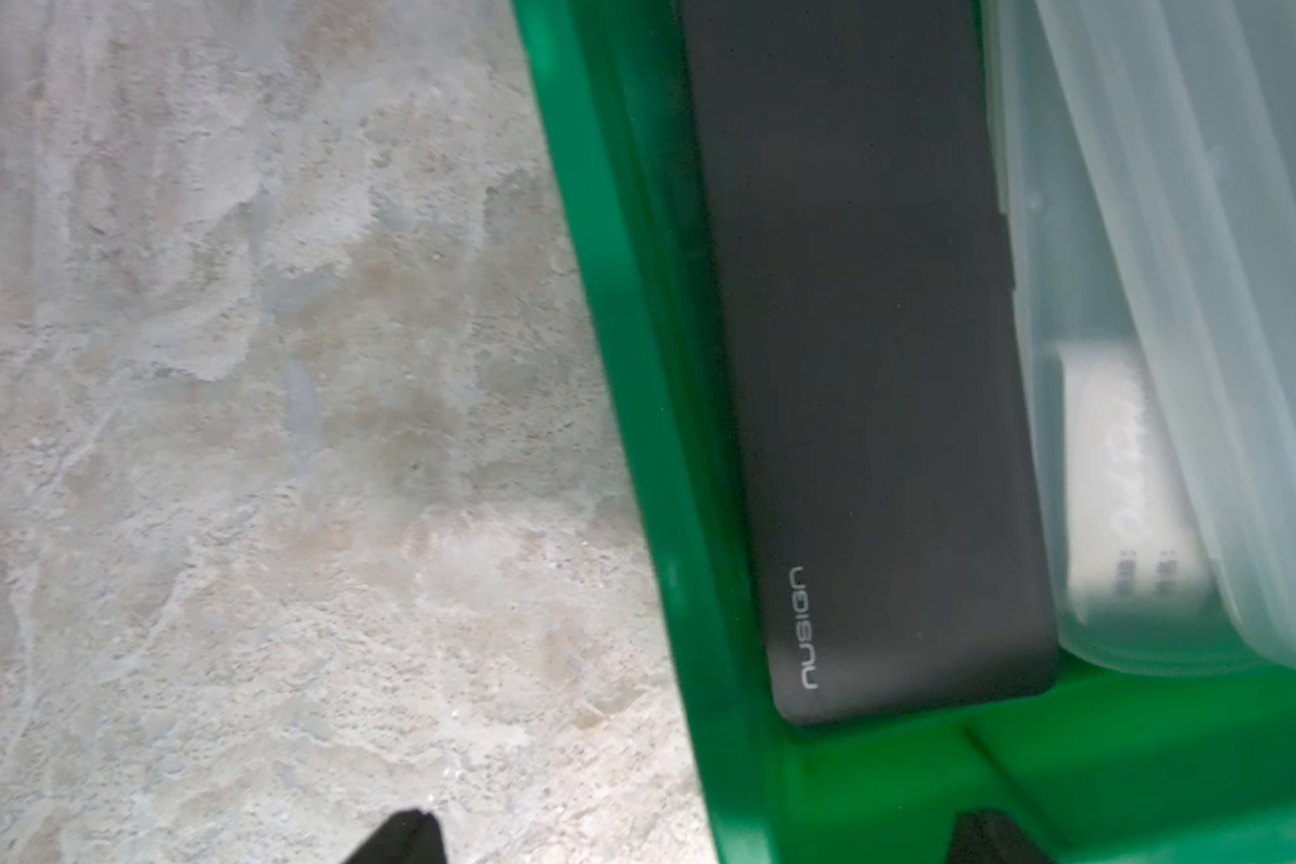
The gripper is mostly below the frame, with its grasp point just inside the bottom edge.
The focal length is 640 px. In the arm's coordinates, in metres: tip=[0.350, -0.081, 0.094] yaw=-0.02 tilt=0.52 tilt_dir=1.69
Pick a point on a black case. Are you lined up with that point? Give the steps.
Black case: at (863, 263)
Going straight down, the gripper lands at: (708, 767)
Offset right in the picture ≈ 0.035 m
Offset up in the picture ≈ 0.100 m
Picture right, in the arm's axes = (cos(yaw), sin(yaw)) = (cos(-0.02), sin(-0.02)) = (1.000, -0.020)
Picture up, in the arm's axes = (-sin(yaw), cos(yaw)) = (0.020, 1.000)
Move = offset right × picture right + offset up × picture up = 0.035 × (1.000, -0.020) + 0.100 × (0.020, 1.000) = (0.037, 0.099) m
Goal = tip + move = (0.350, -0.081) + (0.037, 0.099) = (0.387, 0.018) m
Length of the move = √(0.037² + 0.099²) = 0.106 m
Lined up (within 0.02 m)? 0.106 ≥ 0.02, so no
